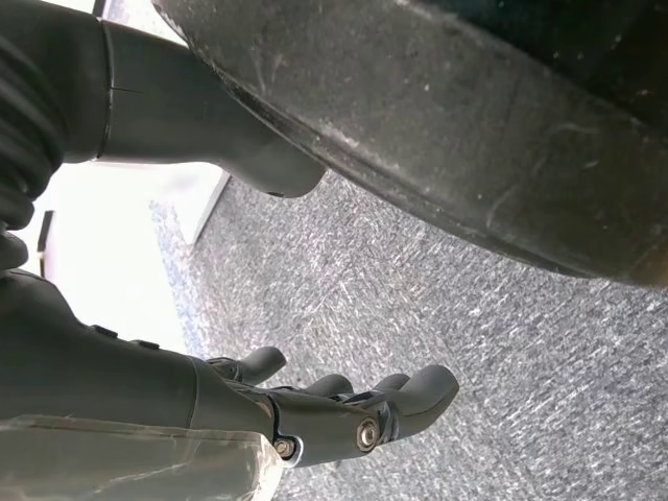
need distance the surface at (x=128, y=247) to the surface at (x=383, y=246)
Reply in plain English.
The distance of the surface at (x=128, y=247) from the surface at (x=383, y=246) is about 125.4 cm.
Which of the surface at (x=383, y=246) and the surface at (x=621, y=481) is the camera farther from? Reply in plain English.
In terms of distance to the camera, between the surface at (x=383, y=246) and the surface at (x=621, y=481) the larger belongs to the surface at (x=383, y=246).
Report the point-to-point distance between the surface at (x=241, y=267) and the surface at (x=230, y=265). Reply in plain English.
The actual distance between the surface at (x=241, y=267) and the surface at (x=230, y=265) is close to 6.2 cm.
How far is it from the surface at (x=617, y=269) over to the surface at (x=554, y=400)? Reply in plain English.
The distance separating the surface at (x=617, y=269) and the surface at (x=554, y=400) is roughly 70.9 cm.
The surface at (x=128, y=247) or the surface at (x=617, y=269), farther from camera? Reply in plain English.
As for the surface at (x=128, y=247) and the surface at (x=617, y=269), the farther away is the surface at (x=128, y=247).
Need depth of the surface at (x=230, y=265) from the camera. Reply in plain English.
The image puts the surface at (x=230, y=265) at a depth of 135.2 cm.
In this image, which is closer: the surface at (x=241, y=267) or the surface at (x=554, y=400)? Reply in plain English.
Checking the surface at (x=241, y=267) against the surface at (x=554, y=400), the one with less depth is the surface at (x=554, y=400).
